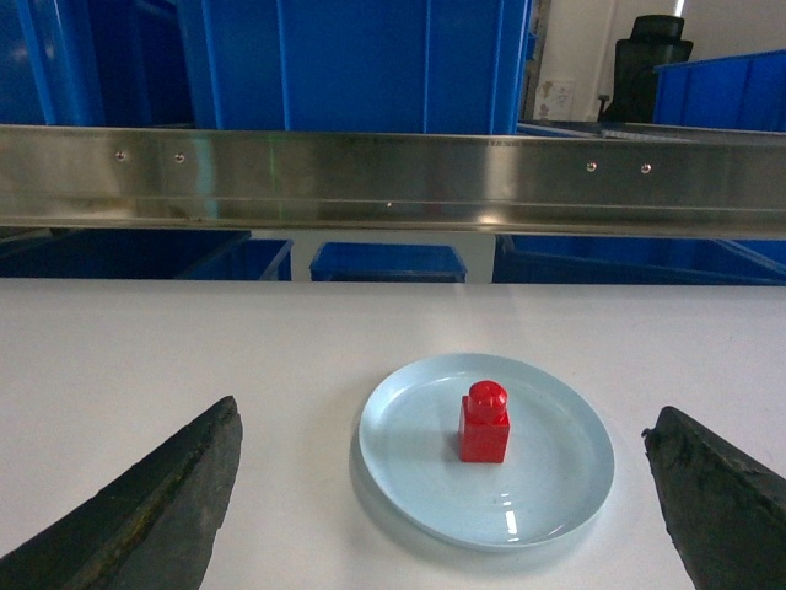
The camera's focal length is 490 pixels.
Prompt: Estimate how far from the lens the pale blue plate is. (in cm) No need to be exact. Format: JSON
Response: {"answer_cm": 34}

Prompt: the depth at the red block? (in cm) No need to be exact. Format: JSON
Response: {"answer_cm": 33}

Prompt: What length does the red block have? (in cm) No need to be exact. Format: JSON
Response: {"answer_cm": 6}

